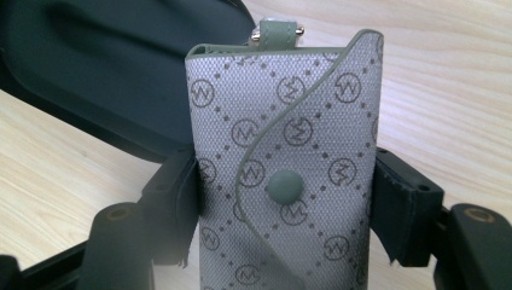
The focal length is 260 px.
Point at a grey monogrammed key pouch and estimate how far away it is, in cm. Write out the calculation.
Location: (285, 102)
Opposite edges: (197, 157), (373, 157)
Size in the image = 373 − 197 = 176 px
Real size ≈ 5.3 cm
Distance from the camera = focal length × real size ÷ size in the image = 260 × 5.3 ÷ 176 = 7.8 cm
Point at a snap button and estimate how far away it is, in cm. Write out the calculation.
Location: (285, 185)
Opposite edges: (277, 202), (293, 171)
Size in the image = √((293 − 277)² + (202 − 171)²) = 35 px
Real size ≈ 1.0 cm
Distance from the camera = focal length × real size ÷ size in the image = 260 × 1.0 ÷ 35 = 7.4 cm
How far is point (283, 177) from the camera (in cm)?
7.7
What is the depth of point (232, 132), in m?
0.076
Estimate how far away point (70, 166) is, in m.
0.258
